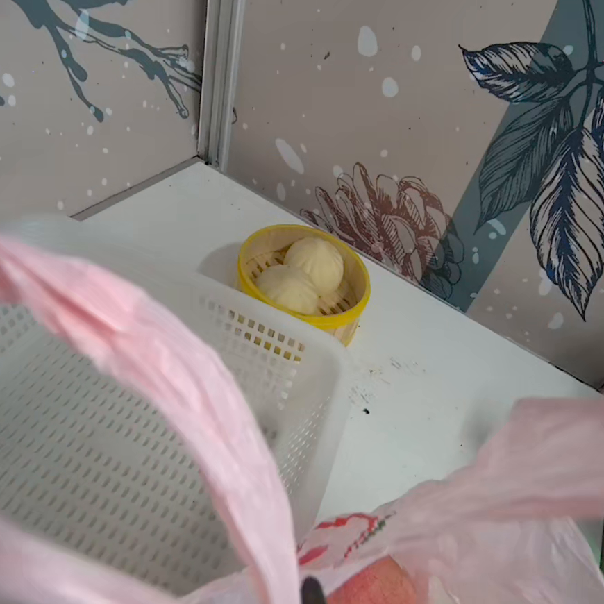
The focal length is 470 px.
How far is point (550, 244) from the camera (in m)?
0.635
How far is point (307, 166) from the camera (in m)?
0.771
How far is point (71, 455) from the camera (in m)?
0.412
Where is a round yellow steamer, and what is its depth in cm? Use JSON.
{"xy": [262, 251], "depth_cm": 58.4}
